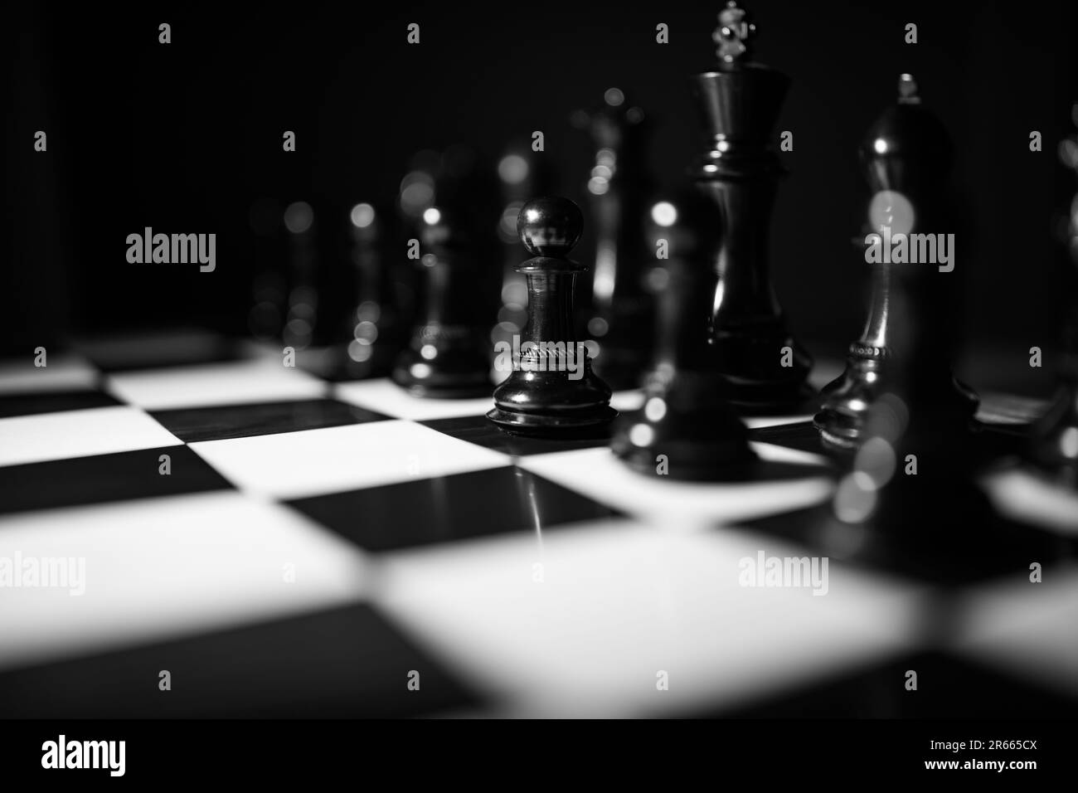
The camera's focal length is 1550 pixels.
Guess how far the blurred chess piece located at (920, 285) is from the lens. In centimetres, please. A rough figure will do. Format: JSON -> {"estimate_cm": 26}
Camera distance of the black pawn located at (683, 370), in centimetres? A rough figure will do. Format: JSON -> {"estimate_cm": 30}
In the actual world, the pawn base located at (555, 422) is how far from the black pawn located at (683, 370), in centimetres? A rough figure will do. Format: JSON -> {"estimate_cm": 4}
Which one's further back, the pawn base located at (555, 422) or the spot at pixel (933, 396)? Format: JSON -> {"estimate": "pawn base located at (555, 422)"}
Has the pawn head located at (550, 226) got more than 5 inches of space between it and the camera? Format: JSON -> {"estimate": true}
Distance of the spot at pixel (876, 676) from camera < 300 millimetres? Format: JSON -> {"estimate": true}
